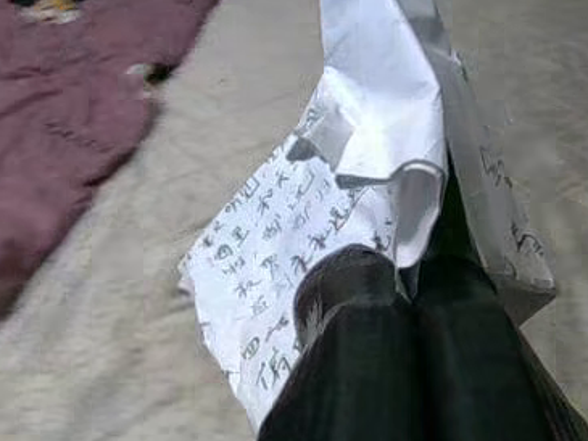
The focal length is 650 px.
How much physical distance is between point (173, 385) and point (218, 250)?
41.5 cm

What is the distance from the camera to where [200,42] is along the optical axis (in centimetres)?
107.9

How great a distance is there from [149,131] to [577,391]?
60.7cm

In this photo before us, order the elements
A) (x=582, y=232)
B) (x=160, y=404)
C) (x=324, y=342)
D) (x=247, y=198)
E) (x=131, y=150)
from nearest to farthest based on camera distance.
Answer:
1. (x=324, y=342)
2. (x=247, y=198)
3. (x=160, y=404)
4. (x=582, y=232)
5. (x=131, y=150)

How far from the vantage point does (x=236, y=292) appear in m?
0.15

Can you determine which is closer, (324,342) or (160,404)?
(324,342)

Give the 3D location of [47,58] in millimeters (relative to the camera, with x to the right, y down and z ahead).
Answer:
(-359, -236, 999)

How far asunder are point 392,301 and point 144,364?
52.2 cm

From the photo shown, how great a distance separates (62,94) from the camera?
0.91 m

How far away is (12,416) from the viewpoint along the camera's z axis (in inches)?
20.92

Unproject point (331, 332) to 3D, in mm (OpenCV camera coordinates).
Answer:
(4, 12, 70)

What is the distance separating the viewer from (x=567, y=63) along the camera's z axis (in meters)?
0.99

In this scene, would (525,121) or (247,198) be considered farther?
(525,121)

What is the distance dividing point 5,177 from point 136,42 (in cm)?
35.4

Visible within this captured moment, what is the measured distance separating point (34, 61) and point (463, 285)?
3.365 ft

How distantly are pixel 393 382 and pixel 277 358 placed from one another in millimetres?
70

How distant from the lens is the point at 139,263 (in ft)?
2.19

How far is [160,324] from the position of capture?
60.1 cm

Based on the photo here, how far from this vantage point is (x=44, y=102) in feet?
2.94

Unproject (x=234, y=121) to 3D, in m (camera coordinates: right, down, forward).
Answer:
(-0.078, -0.130, 0.882)

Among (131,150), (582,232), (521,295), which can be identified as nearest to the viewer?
(521,295)

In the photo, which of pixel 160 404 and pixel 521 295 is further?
pixel 160 404

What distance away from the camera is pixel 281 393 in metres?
0.07
